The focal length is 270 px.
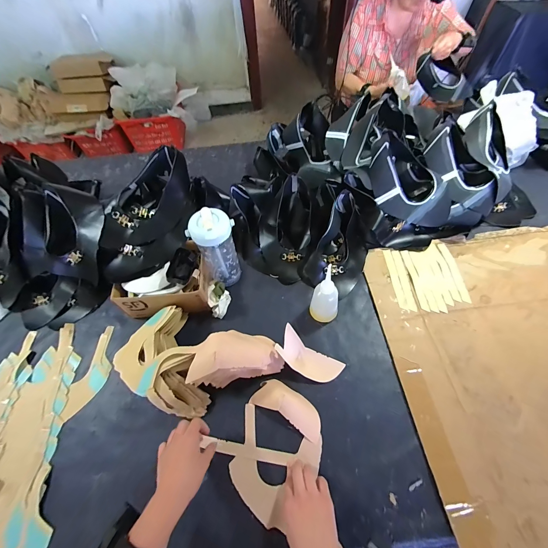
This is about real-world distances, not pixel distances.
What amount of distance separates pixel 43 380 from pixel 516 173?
1.47 metres

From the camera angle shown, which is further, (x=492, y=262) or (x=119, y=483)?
(x=492, y=262)

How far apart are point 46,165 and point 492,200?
4.394 ft

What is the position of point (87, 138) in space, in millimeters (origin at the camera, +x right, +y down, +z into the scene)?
(-1499, -1093, 2207)

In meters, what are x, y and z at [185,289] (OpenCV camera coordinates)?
(-0.207, 0.038, 0.642)

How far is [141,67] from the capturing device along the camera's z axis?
6.898 ft

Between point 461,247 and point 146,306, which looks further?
point 461,247

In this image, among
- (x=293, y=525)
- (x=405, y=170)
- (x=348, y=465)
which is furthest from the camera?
(x=405, y=170)

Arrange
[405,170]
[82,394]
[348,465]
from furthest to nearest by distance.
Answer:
[405,170]
[82,394]
[348,465]

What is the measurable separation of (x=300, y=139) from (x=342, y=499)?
3.015 ft

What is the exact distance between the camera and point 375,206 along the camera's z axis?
72.0 centimetres

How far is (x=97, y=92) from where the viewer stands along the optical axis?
2.06 meters

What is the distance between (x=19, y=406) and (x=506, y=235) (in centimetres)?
126.1

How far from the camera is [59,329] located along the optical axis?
0.68 metres

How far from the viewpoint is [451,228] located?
0.76 m

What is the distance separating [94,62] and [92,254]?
2.23 metres

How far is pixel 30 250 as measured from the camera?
2.301 ft

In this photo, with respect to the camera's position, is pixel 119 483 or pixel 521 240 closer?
pixel 119 483

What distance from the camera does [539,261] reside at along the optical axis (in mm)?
664

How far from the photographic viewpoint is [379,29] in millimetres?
1012

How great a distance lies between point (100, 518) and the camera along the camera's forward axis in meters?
0.49

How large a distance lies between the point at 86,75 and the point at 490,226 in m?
2.77

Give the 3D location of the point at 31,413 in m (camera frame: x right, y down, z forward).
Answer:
(-0.500, 0.289, 0.574)
